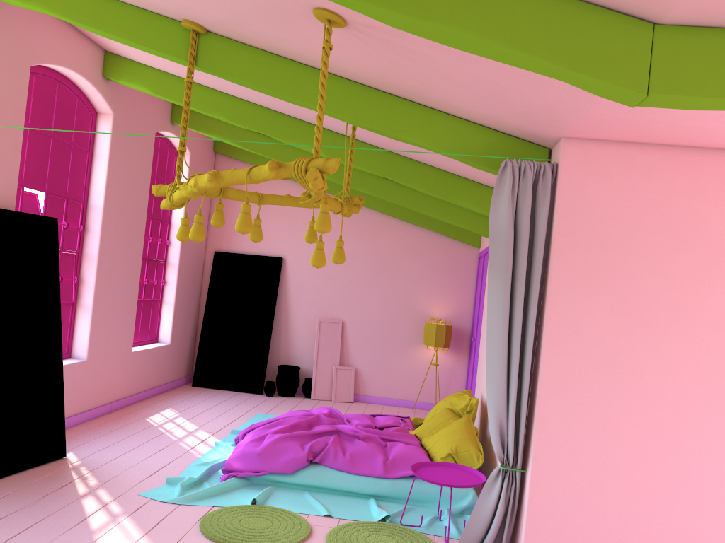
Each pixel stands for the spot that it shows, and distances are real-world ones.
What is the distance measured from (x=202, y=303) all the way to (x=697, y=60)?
9.10 metres

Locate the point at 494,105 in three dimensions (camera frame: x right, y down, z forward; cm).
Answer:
(82, -108, 391)

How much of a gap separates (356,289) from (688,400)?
21.9ft

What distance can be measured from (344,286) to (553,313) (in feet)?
21.0

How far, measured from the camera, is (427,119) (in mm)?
4438

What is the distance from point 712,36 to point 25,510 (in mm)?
5018

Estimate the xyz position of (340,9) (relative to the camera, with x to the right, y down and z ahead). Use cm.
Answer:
(-12, -142, 332)

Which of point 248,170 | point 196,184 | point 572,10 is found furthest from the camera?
point 196,184

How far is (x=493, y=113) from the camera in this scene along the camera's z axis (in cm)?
406

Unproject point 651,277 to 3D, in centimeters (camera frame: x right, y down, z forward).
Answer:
(181, -1, 394)

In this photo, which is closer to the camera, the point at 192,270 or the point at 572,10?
the point at 572,10

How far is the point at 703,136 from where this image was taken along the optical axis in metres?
3.70

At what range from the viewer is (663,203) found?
394cm

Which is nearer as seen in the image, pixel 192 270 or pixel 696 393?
pixel 696 393

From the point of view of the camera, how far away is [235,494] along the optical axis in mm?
5271

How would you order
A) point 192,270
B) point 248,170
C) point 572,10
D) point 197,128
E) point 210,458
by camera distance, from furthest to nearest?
1. point 192,270
2. point 197,128
3. point 210,458
4. point 248,170
5. point 572,10

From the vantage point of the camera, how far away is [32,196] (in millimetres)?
6322

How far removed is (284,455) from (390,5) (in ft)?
13.8

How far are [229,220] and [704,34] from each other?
8840 millimetres

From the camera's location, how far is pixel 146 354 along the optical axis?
8.61 m

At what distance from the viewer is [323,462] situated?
5.67 meters

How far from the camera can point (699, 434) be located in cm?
389

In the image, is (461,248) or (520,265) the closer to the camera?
(520,265)
